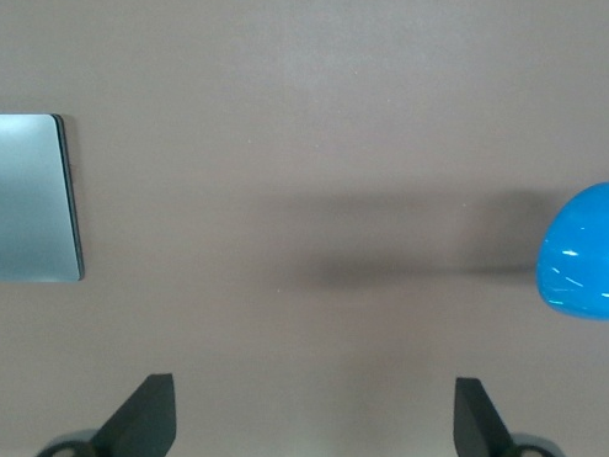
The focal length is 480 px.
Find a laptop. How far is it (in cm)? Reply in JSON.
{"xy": [16, 222], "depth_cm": 59.2}
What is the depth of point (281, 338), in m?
0.623
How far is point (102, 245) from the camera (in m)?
0.602
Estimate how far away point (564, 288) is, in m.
0.370
